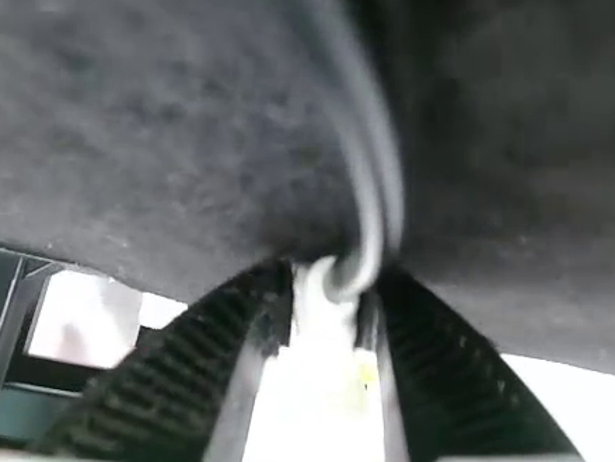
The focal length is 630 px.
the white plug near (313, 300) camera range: 0.129 m
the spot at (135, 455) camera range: 0.085 m
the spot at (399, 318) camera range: 0.113 m
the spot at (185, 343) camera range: 0.105 m
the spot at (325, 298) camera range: 0.127 m
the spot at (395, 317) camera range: 0.113 m
